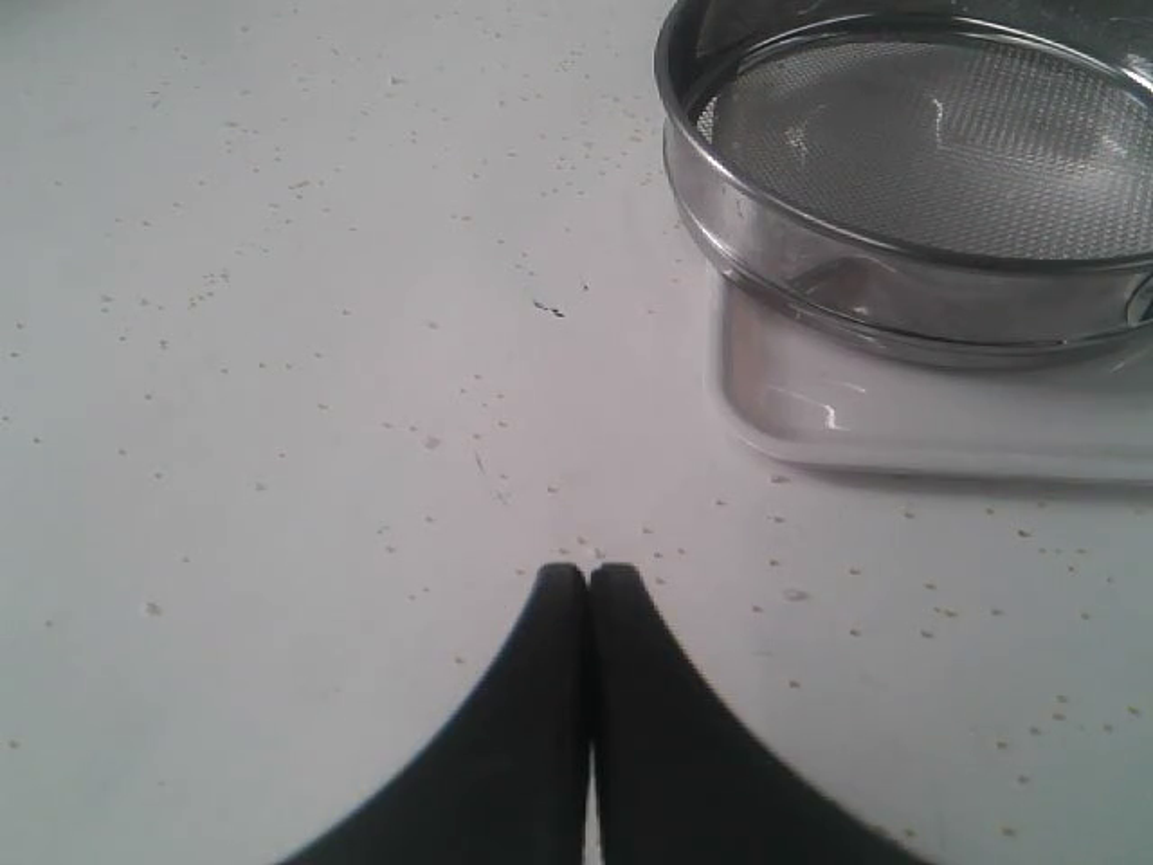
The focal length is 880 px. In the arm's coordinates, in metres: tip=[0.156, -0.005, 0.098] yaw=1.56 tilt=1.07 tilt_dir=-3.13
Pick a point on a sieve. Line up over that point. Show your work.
Sieve: at (923, 175)
Where the gripper would land: (603, 852)
Error right in the image ≈ 0.124 m
Error up in the image ≈ 0.220 m
Image right, in the arm's axes = (cos(yaw), sin(yaw)) = (cos(1.56), sin(1.56)) = (0.011, 1.000)
Image up, in the arm's axes = (-sin(yaw), cos(yaw)) = (-1.000, 0.011)
Move = error right × image right + error up × image up = 0.124 × (0.011, 1.000) + 0.220 × (-1.000, 0.011) = (-0.219, 0.126) m
Target = tip + move = (0.156, -0.005) + (-0.219, 0.126) = (-0.063, 0.121) m
Distance to move = √((-0.219)² + 0.126²) = 0.253 m
Lined up before the move (within 0.02 m)? 0.253 ≥ 0.02, so no
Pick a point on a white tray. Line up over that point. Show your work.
White tray: at (811, 400)
Where the gripper would land: (603, 852)
Error right in the image ≈ 0.070 m
Error up in the image ≈ 0.128 m
Image right, in the arm's axes = (cos(yaw), sin(yaw)) = (cos(1.56), sin(1.56)) = (0.011, 1.000)
Image up, in the arm's axes = (-sin(yaw), cos(yaw)) = (-1.000, 0.011)
Move = error right × image right + error up × image up = 0.070 × (0.011, 1.000) + 0.128 × (-1.000, 0.011) = (-0.127, 0.071) m
Target = tip + move = (0.156, -0.005) + (-0.127, 0.071) = (0.029, 0.066) m
Distance to move = √((-0.127)² + 0.071²) = 0.145 m
Lined up before the move (within 0.02 m)? 0.145 ≥ 0.02, so no
